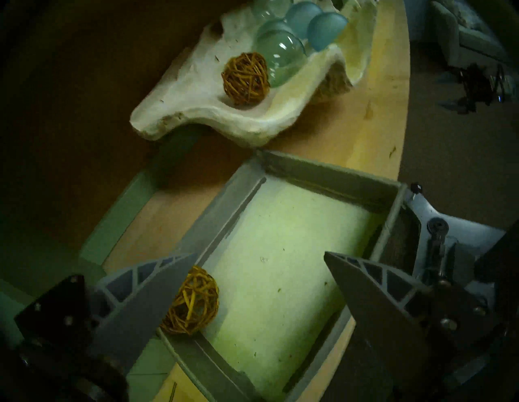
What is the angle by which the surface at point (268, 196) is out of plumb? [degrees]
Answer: 90
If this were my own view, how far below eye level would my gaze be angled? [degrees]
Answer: 49
